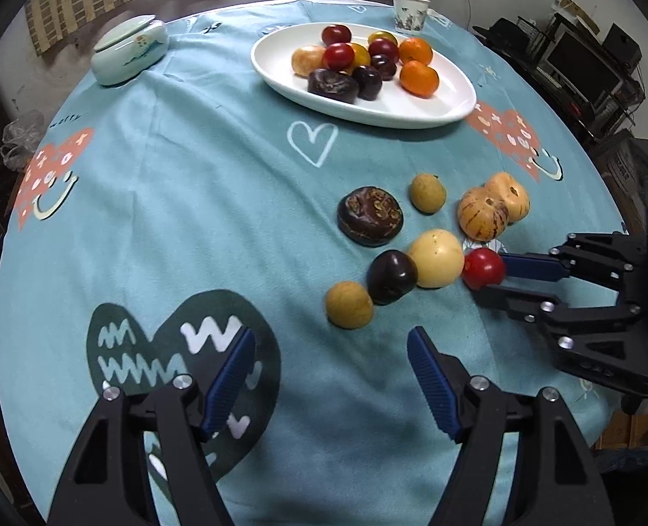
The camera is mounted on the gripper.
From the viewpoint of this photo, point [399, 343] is 14.9 cm away.
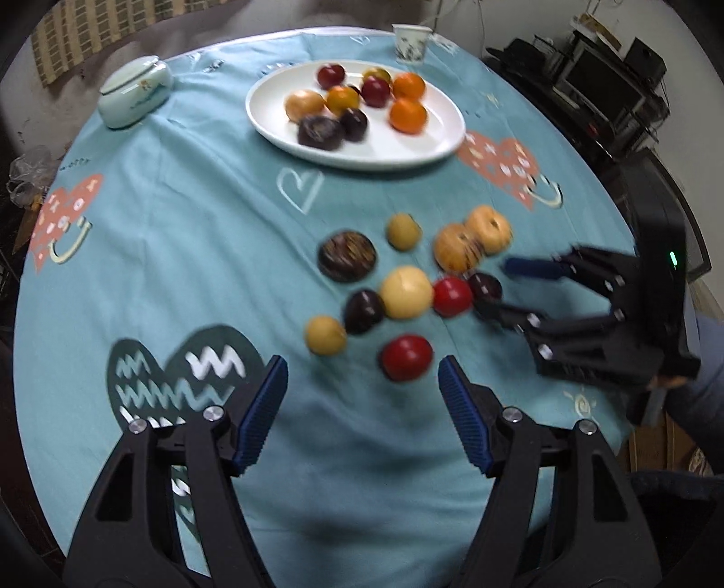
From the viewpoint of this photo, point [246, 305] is 18.6 cm away.
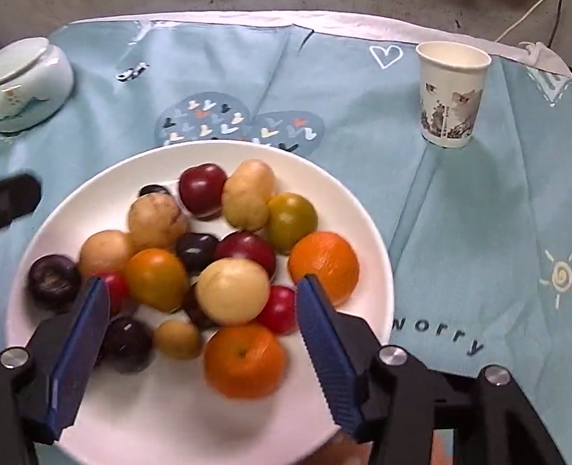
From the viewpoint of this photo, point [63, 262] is 23.0 cm away.
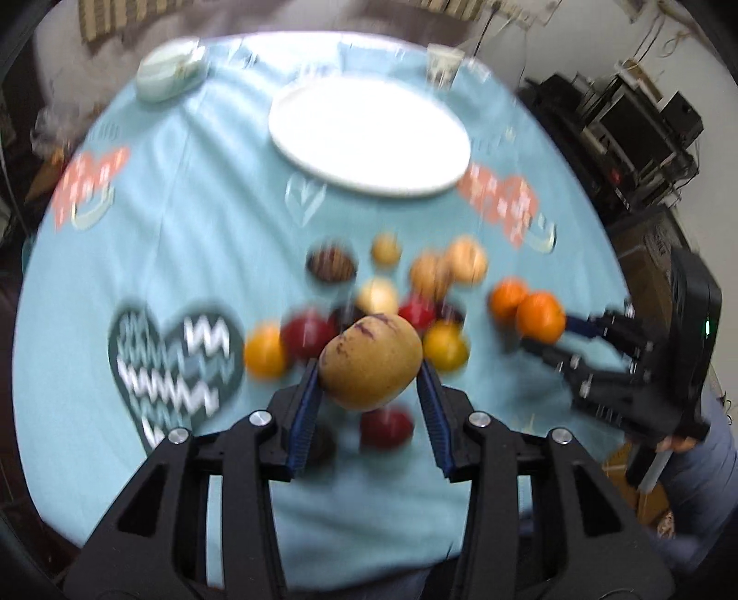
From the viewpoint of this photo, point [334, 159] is 29.6 cm away.
